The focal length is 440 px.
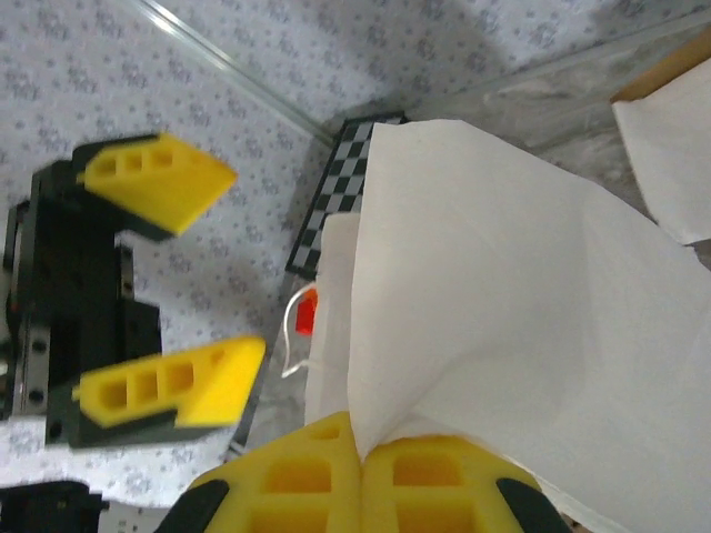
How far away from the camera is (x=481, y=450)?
2.82 inches

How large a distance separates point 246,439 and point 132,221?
0.777 m

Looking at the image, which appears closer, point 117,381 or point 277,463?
point 277,463

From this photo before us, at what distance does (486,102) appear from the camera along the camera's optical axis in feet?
2.403

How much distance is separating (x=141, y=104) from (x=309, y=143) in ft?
1.257

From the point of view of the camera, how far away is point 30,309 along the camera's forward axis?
172 millimetres

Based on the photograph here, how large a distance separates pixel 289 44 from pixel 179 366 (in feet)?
2.612

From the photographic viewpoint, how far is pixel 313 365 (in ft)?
1.183

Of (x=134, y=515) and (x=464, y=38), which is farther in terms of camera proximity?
(x=464, y=38)

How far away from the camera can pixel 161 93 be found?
811mm

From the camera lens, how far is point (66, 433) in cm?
14.9

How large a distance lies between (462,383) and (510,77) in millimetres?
741

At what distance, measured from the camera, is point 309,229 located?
897mm

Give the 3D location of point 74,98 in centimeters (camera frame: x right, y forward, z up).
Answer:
(-47.1, 71.7, 28.2)

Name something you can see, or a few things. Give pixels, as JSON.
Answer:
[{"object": "paper", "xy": [478, 278]}]

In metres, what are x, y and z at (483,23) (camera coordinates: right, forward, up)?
(0.192, 0.653, 0.370)

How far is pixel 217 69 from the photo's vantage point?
880 millimetres
